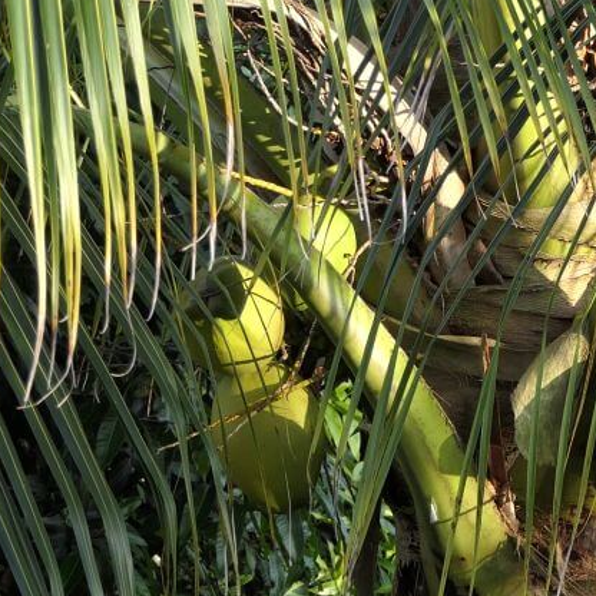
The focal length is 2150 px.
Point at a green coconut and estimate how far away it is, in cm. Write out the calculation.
Position in the image: (268, 437)
Endpoints: (245, 373), (291, 506)
Span in pixels = sqrt((291 - 245)^2 + (506 - 373)^2) = 141 px
Real span ≈ 22.5 cm
Depth = focal length * real span / span in pixels = 2150 * 22.5 / 141 = 343.1 cm
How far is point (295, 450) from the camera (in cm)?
344.2
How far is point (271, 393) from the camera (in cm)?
343.2
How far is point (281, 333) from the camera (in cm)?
341.7
